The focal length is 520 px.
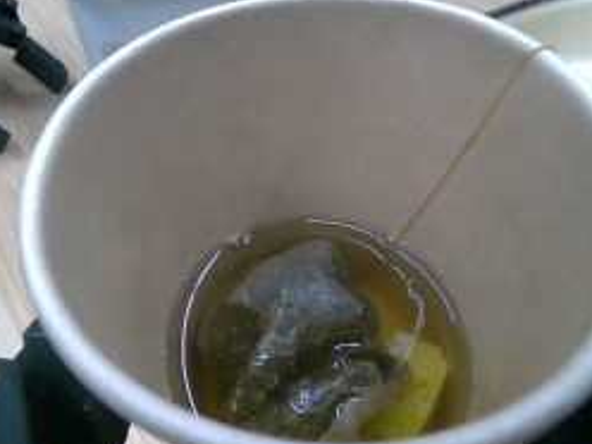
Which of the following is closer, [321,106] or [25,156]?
[321,106]

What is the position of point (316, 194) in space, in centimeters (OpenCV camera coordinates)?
(0.5, -0.7, 12.8)

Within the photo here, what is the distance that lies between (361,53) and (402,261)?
2.07 inches

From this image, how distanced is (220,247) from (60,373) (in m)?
0.061

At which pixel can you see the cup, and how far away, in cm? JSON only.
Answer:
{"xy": [297, 125], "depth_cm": 10.8}

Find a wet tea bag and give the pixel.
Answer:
[297, 328]

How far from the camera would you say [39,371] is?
0.067 meters

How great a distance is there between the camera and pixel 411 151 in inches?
4.16

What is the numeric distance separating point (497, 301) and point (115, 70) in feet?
0.252

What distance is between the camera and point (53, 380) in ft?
0.221

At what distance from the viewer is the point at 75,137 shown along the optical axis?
73mm

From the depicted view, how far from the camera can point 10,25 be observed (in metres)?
0.360

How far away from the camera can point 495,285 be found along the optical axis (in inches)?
3.82

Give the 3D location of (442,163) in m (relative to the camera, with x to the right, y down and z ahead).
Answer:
(0.028, -0.011, 0.101)

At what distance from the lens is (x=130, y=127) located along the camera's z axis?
0.084 metres

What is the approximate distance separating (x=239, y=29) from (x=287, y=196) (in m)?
0.047

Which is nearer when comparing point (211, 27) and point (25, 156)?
point (211, 27)

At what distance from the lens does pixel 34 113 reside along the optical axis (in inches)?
14.60

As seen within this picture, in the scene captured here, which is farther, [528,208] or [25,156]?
[25,156]
